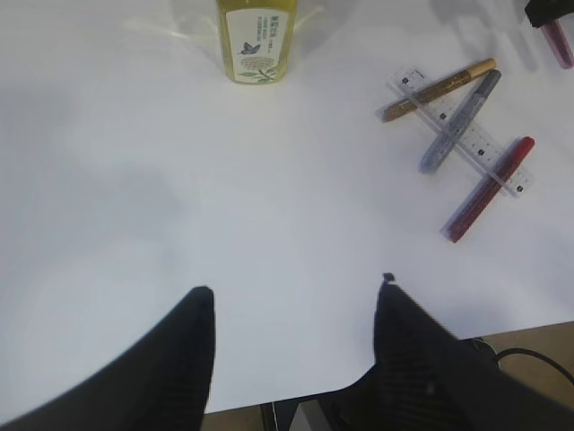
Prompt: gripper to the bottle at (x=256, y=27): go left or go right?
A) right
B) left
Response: B

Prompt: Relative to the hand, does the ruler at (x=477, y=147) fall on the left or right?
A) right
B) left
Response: A

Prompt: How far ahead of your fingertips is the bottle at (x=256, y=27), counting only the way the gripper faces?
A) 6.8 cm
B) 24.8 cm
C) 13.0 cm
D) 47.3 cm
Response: B

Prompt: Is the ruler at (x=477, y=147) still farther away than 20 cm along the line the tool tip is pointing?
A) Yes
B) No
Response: A

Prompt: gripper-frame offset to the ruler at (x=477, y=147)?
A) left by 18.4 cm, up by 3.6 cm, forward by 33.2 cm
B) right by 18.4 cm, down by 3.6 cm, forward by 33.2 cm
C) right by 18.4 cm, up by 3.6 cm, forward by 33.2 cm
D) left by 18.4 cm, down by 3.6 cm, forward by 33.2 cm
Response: B

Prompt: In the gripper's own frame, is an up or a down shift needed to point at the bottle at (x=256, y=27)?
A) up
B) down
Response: A

